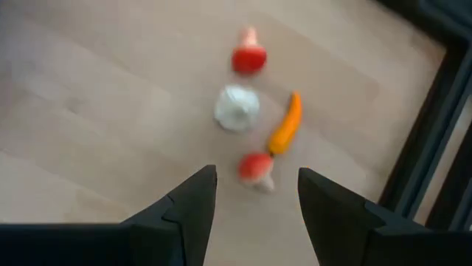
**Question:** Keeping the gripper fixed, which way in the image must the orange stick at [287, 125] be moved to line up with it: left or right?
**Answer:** left

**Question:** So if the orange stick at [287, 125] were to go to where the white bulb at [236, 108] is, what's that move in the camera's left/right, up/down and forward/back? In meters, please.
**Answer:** 0.041 to the left; 0.012 up; 0.014 back

